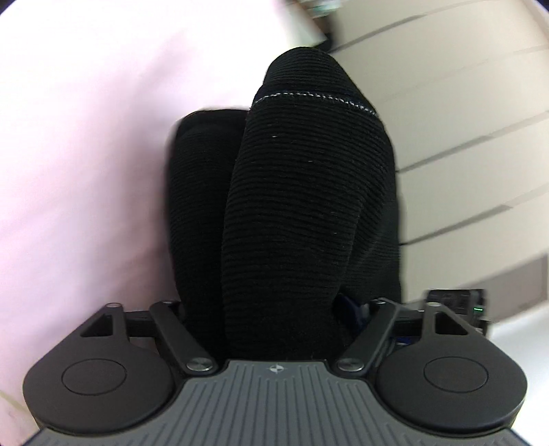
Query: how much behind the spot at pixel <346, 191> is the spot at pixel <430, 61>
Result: 1.05 m.
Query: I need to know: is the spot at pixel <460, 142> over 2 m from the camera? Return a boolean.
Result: False
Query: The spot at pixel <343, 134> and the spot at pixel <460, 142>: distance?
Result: 1.67 m.
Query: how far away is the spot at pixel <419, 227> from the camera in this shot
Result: 1.40 m.
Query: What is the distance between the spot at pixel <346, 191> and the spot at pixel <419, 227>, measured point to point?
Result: 1.55 m.
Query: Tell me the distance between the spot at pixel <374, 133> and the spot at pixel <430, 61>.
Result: 1.76 m.
